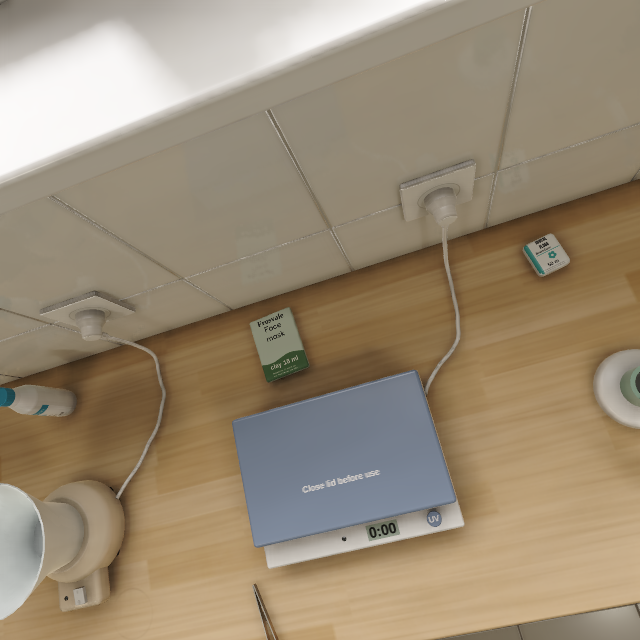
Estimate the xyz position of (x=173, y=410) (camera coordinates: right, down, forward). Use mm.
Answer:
(-229, 141, 748)

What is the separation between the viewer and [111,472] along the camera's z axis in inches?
29.49

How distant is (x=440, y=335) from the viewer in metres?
0.676

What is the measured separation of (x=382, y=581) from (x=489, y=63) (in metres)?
0.596

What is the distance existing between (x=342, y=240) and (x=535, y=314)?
0.926ft

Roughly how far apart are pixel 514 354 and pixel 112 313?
0.547m

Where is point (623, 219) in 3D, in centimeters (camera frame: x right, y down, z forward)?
(41.4, -13.7, 65.4)

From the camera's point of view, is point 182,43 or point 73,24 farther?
point 73,24

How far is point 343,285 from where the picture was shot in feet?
2.393

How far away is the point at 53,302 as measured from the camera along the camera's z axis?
599 mm

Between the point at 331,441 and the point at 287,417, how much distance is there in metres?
0.066

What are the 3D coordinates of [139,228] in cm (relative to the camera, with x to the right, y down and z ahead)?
(-18.5, -9.4, 49.0)

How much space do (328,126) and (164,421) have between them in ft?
1.739

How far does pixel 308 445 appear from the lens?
0.606 m

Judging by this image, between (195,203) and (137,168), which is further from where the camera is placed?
(195,203)

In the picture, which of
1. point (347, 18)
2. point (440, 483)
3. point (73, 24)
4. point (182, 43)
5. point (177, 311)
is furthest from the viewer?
point (177, 311)

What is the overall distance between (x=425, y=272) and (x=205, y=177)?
37.6 centimetres

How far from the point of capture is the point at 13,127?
0.307 m

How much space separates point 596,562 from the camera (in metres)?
0.569

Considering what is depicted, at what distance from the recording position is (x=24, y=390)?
0.704 m

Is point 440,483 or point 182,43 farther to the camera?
point 440,483

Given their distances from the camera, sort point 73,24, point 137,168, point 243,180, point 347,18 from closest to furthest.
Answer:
1. point 347,18
2. point 73,24
3. point 137,168
4. point 243,180

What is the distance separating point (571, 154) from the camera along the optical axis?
557 mm
